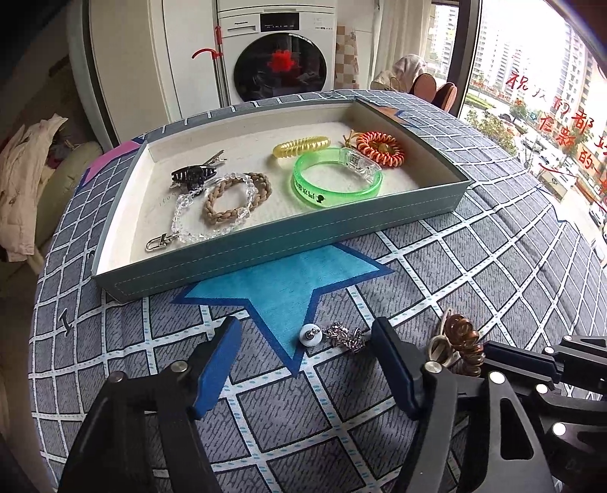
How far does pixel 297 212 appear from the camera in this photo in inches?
6.82

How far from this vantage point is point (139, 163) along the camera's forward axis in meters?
0.195

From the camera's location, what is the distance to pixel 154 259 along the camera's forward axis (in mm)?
109

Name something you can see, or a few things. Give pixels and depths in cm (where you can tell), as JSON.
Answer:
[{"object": "chair", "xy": [424, 85], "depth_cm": 65.8}, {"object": "tan braided band", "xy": [237, 197]}, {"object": "orange-and-white coil tie", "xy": [381, 148]}, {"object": "washer", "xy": [279, 57]}, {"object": "red-handled mop", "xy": [217, 61]}, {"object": "green bangle", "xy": [334, 182]}]

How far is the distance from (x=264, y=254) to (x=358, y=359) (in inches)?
3.22

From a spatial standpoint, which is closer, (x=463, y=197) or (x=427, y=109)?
(x=463, y=197)

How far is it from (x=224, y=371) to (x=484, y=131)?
5202 millimetres

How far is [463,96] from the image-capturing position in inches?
30.83

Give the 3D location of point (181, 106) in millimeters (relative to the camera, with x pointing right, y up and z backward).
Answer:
(-667, 819, -921)

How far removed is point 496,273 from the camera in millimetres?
144

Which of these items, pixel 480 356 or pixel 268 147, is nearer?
pixel 480 356

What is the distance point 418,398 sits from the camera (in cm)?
6.1

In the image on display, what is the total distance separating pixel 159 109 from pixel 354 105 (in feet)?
2.837

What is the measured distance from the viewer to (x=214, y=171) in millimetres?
204

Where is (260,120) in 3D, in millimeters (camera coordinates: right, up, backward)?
(-58, 178, -256)

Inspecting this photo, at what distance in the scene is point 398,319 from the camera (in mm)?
127

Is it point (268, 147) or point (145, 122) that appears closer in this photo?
point (268, 147)

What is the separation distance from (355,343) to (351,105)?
30.7 centimetres
